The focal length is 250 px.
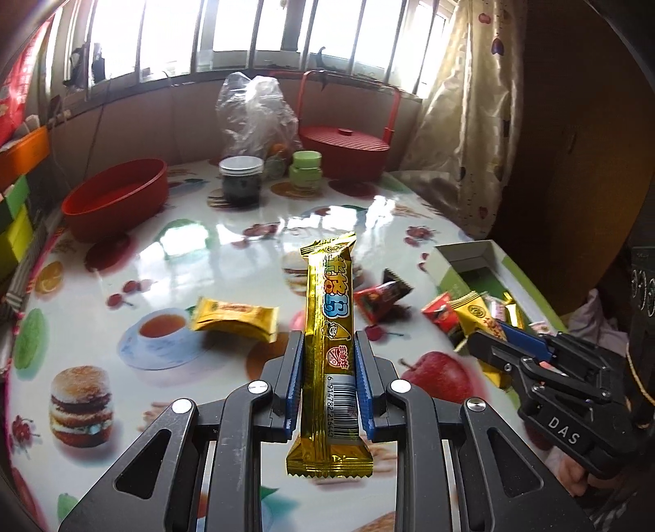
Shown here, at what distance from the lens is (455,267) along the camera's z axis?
32.6 centimetres

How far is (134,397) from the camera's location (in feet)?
0.481

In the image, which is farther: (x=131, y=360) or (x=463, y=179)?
(x=463, y=179)

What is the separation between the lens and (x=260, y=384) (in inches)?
3.12

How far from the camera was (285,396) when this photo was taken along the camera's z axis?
7.4 centimetres

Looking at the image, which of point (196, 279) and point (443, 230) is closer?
point (196, 279)

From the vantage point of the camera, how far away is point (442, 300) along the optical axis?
0.255 meters

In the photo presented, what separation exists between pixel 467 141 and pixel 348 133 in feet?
1.281

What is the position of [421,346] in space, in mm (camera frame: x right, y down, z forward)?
(95, 71, 231)

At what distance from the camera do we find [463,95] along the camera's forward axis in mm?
564

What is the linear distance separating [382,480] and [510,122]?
880 millimetres

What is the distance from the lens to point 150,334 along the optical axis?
0.191 m

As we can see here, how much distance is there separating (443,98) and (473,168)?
26.3 cm

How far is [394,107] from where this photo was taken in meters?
0.487

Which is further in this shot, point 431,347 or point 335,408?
point 431,347

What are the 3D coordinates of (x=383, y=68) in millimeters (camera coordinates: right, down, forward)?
(179, -638, 566)

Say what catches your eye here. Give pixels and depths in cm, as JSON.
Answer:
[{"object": "table", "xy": [254, 229], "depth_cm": 32.5}, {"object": "long gold bar", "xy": [330, 327], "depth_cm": 11.0}]

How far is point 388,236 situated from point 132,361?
1.164ft
